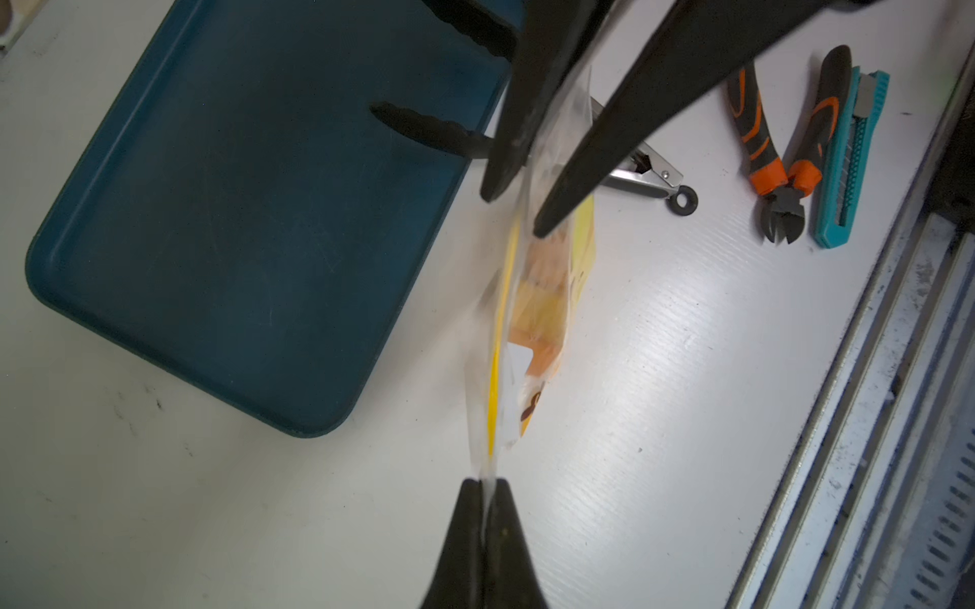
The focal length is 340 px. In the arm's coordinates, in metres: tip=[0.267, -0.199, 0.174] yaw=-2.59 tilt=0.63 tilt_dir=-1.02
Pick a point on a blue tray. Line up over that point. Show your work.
Blue tray: pixel (238, 231)
Spot straight below the gripper: (485, 413)
Gap right in the picture ≈ -0.189 m
Gap up in the picture ≈ 0.127 m
Picture right, in the arm's axes = (cos(yaw), sin(yaw)) = (cos(-2.59), sin(-2.59)) = (-0.852, -0.524)
Picture up, in the arm's axes = (-sin(yaw), cos(yaw)) = (0.524, -0.852)
Move = gap right × picture right + gap up × picture up = -0.189 × (-0.852, -0.524) + 0.127 × (0.524, -0.852) = (0.228, -0.009) m
Target = tip + move = (0.267, -0.199) + (0.228, -0.009) = (0.495, -0.208) m
Length of the move = √(0.228² + (-0.009)²) = 0.228 m
Lined up before the move (within 0.02 m)? 0.228 ≥ 0.02, so no
